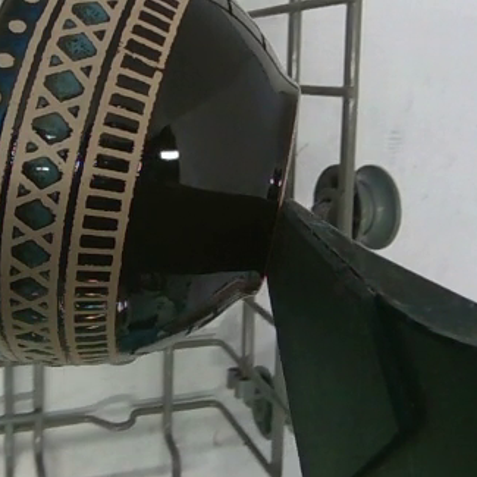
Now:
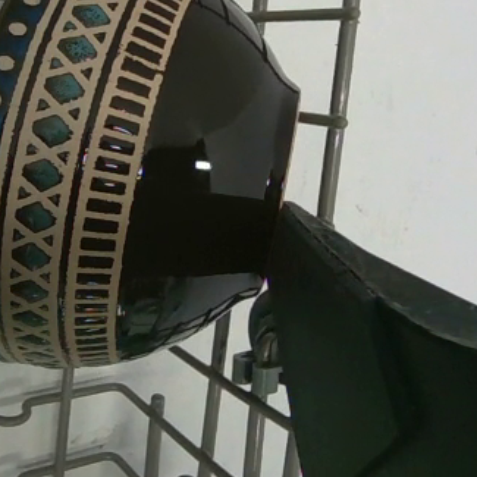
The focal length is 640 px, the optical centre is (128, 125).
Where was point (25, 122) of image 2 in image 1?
moved
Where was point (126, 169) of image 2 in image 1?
moved
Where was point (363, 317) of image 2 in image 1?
on the gripper
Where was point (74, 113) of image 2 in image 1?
moved
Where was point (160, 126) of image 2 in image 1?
moved
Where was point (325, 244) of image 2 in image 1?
on the gripper
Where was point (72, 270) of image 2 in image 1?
moved
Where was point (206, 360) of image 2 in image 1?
hidden
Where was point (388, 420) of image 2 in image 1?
on the gripper
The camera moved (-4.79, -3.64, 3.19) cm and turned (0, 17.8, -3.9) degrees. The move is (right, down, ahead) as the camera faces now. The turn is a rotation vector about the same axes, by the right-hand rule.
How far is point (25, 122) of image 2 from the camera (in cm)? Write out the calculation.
In image 1: it moved, so can't triangulate
Depth by eye: about 11.2 cm
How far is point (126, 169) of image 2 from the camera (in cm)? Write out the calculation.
In image 1: it moved, so can't triangulate
Depth by eye: about 11.2 cm
